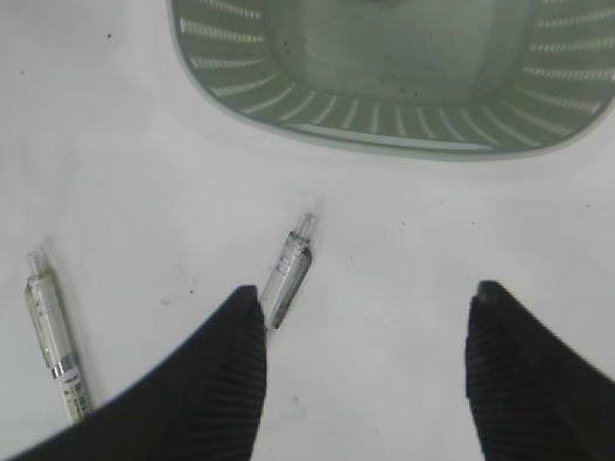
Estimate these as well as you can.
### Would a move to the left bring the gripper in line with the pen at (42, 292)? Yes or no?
yes

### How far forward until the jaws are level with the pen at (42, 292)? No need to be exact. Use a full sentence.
Along the tool axis, the pen at (42, 292) sits beyond the tool tip by 5 inches.

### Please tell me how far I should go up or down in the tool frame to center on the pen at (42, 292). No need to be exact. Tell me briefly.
You'd move 4 inches down.

